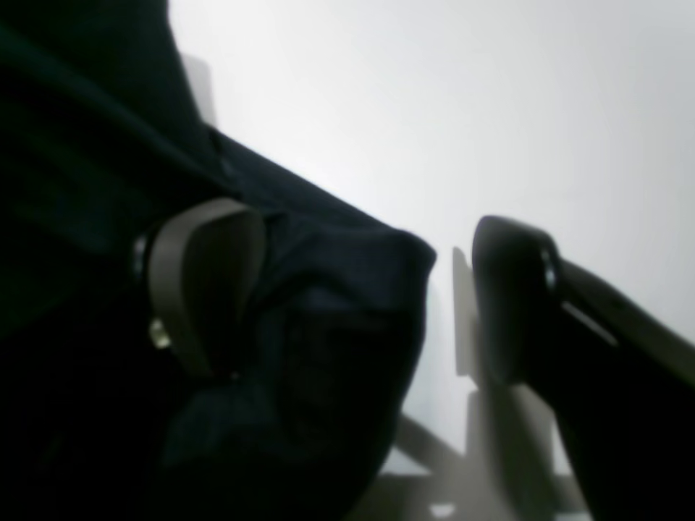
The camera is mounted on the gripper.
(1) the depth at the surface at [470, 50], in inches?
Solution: 5.7 inches.
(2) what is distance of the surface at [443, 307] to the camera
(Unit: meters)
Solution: 0.141 meters.
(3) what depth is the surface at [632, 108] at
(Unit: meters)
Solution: 0.148 meters.
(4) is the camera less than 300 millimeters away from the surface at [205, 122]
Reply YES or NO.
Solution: YES.
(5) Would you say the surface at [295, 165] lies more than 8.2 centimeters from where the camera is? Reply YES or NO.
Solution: YES.
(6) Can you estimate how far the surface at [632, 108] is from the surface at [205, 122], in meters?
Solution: 0.158 meters.
